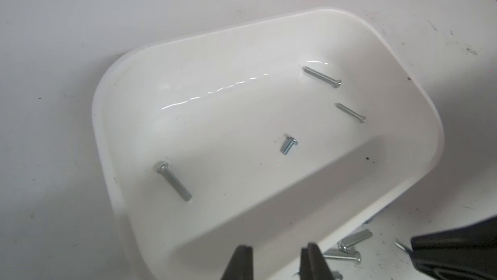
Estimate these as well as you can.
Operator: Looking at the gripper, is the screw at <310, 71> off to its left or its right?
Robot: right
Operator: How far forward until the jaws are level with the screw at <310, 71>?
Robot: around 0.220 metres
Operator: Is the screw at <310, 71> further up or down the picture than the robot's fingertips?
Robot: up
